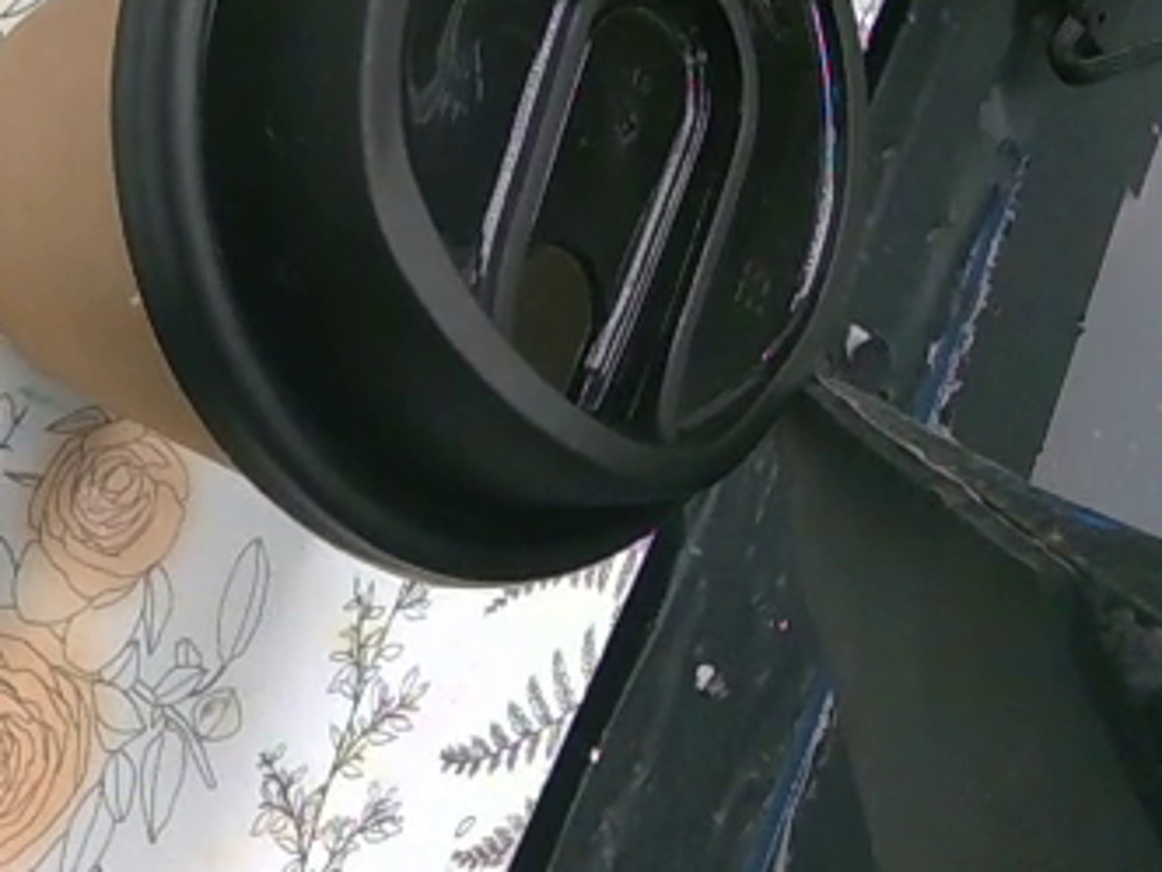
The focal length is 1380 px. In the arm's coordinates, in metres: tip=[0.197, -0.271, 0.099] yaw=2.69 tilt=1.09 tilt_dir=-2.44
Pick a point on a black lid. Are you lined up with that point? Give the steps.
Black lid: pixel (484, 43)
Spot straight below the gripper: (386, 406)
Error right in the image ≈ -0.016 m (measured parallel to the ground, though from here the point appears right of the landing spot)
Error up in the image ≈ 0.032 m
Image right, in the arm's axes = (cos(yaw), sin(yaw)) = (cos(2.69), sin(2.69)) = (-0.900, 0.436)
Image up, in the arm's axes = (-sin(yaw), cos(yaw)) = (-0.436, -0.900)
Move = error right · image right + error up · image up = -0.016 · (-0.900, 0.436) + 0.032 · (-0.436, -0.900) = (0.000, -0.036) m
Goal = tip + move = (0.197, -0.271) + (0.000, -0.036) = (0.197, -0.307) m
Distance to move = √(0.000² + (-0.036)²) = 0.036 m
Lined up (within 0.02 m)? 0.036 ≥ 0.02, so no
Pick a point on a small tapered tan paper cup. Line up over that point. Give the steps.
Small tapered tan paper cup: pixel (33, 225)
Spot straight below the gripper: (386, 406)
Error right in the image ≈ -0.023 m
Error up in the image ≈ 0.021 m
Image right, in the arm's axes = (cos(yaw), sin(yaw)) = (cos(2.69), sin(2.69)) = (-0.900, 0.436)
Image up, in the arm's axes = (-sin(yaw), cos(yaw)) = (-0.436, -0.900)
Move = error right · image right + error up · image up = -0.023 · (-0.900, 0.436) + 0.021 · (-0.436, -0.900) = (0.012, -0.029) m
Goal = tip + move = (0.197, -0.271) + (0.012, -0.029) = (0.209, -0.300) m
Distance to move = √(0.012² + (-0.029)²) = 0.031 m
Lined up already (within 0.02 m)? 0.031 ≥ 0.02, so no
